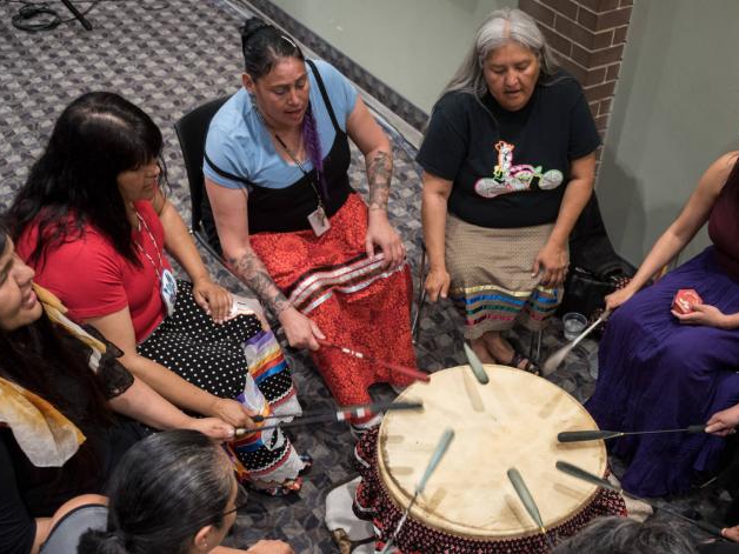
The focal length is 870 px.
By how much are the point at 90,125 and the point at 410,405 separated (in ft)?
3.44

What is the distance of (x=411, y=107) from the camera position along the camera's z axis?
4.68m

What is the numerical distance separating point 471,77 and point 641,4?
827 millimetres

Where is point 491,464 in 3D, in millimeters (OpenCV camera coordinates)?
(300, 460, 2110)

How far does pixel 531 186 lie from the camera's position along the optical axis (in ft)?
9.52

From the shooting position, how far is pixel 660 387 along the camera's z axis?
259 centimetres

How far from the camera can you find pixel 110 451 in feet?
7.43

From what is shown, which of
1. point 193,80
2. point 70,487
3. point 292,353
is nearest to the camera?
point 70,487

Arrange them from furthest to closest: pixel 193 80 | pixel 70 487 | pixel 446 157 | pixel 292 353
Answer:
pixel 193 80
pixel 292 353
pixel 446 157
pixel 70 487

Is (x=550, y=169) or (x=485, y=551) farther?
(x=550, y=169)

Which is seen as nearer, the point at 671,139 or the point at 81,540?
the point at 81,540

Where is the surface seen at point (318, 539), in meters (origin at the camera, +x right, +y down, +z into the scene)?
(-0.16, 0.81, 2.70)

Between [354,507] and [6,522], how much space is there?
3.15ft

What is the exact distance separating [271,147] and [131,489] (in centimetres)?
135

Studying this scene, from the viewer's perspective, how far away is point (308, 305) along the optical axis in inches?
113

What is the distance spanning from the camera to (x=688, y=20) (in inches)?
117

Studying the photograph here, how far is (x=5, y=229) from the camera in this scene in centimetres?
180

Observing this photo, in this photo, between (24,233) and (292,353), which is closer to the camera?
(24,233)

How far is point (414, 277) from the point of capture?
3.67 meters

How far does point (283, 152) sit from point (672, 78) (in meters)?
1.48

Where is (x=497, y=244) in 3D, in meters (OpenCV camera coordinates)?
(0.44, -0.11, 2.97)

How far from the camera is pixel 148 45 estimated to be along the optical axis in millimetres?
5454

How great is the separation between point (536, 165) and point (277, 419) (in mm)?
1176
